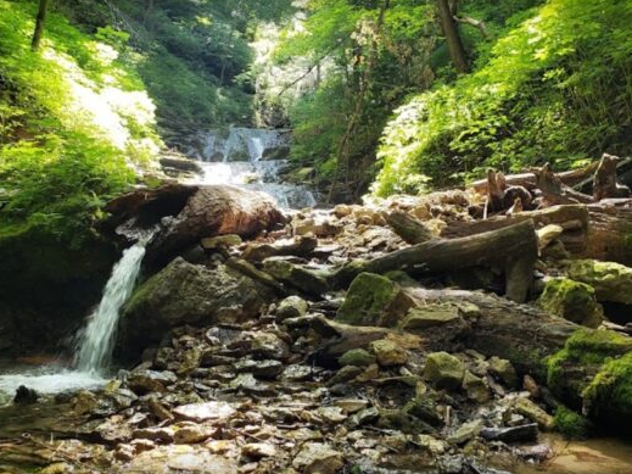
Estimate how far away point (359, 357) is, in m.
3.949
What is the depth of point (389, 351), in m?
3.848
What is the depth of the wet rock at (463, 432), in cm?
297.5
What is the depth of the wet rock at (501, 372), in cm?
367.0
